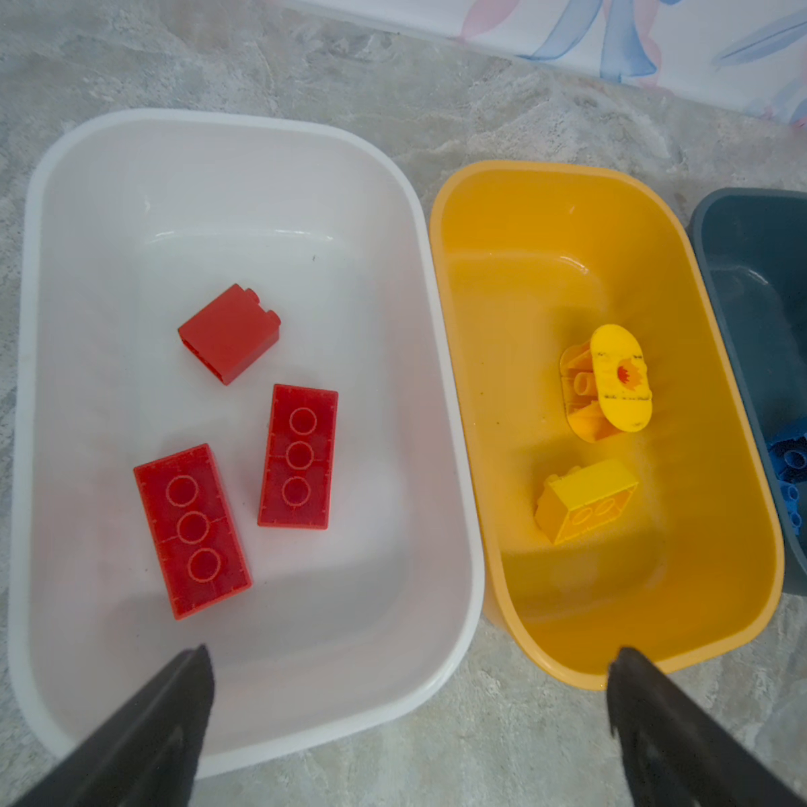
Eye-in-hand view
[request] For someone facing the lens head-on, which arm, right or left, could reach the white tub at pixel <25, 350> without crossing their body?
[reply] Right
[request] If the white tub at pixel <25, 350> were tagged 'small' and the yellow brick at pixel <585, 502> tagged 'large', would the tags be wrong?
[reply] Yes
